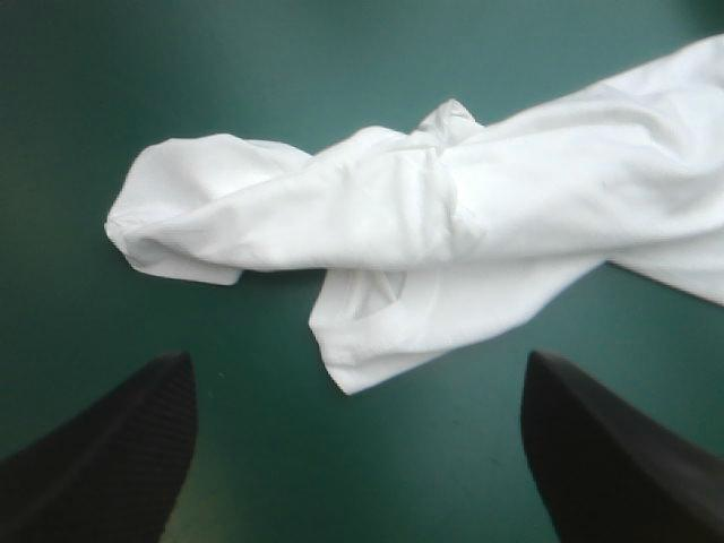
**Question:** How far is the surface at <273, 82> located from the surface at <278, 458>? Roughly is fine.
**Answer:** About 10 in

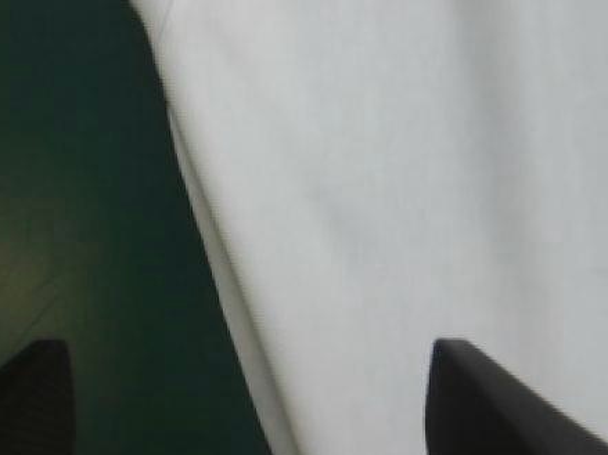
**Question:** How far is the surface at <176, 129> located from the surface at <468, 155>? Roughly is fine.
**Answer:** About 4 in

